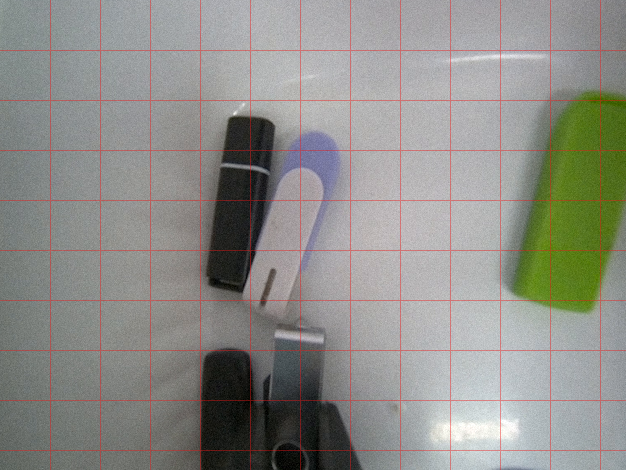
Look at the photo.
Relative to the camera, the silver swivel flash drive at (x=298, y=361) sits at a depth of 88 mm.
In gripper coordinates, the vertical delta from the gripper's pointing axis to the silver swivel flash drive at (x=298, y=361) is 18 mm up.
